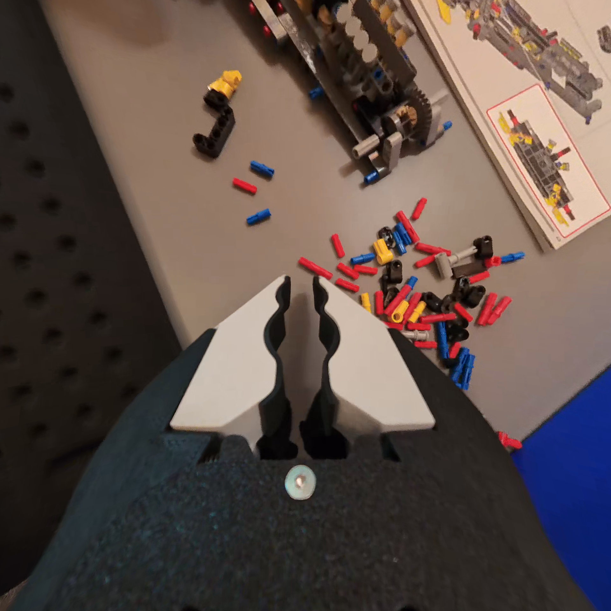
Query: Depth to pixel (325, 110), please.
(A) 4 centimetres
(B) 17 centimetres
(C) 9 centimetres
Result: (B)
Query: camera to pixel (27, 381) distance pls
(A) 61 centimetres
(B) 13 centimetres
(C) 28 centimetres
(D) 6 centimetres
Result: (B)
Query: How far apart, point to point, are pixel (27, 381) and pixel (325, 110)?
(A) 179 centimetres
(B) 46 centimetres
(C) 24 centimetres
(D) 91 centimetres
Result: (C)
